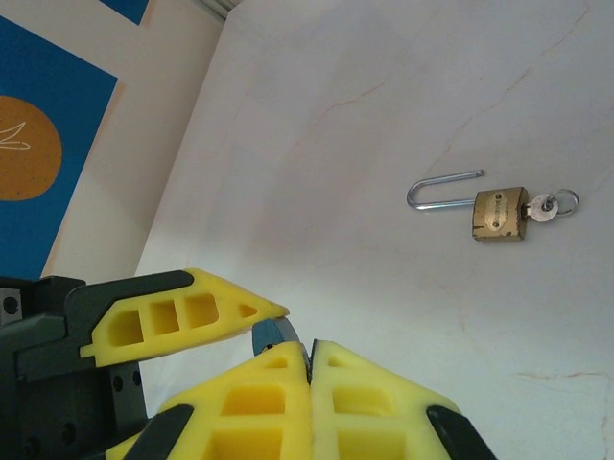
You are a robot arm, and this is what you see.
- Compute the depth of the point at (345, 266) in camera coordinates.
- about 300 mm
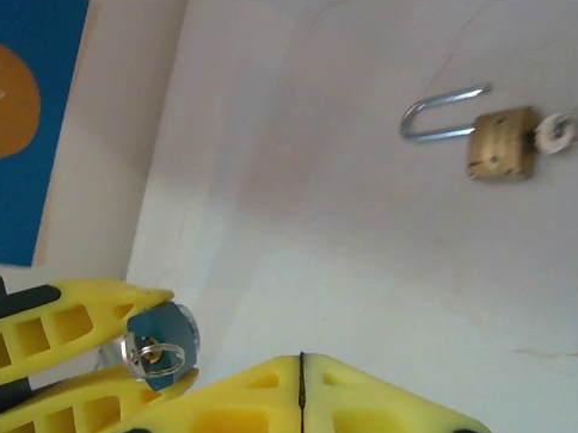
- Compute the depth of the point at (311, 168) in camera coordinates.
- about 339 mm
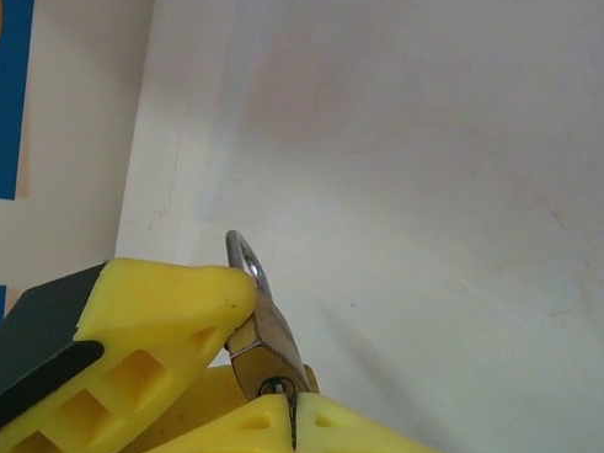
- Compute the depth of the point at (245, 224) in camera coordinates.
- about 318 mm
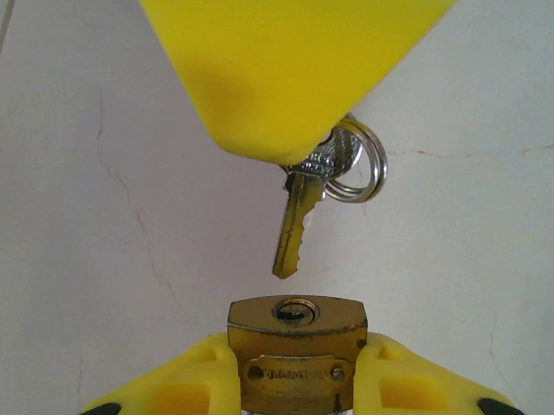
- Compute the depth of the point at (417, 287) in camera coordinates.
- about 190 mm
